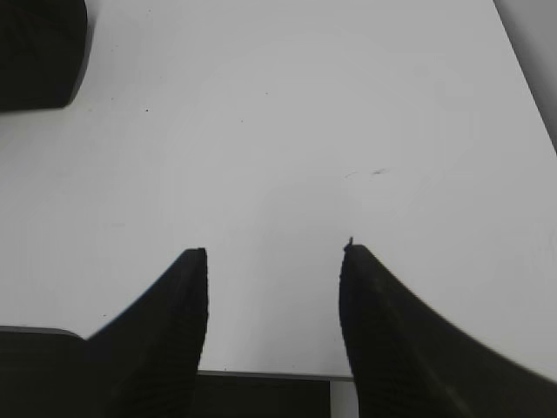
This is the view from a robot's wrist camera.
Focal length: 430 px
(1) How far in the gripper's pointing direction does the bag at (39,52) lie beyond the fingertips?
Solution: About 34.2 centimetres
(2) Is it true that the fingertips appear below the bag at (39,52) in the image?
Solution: Yes
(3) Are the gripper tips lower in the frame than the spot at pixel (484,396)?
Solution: No
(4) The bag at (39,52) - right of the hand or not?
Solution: No
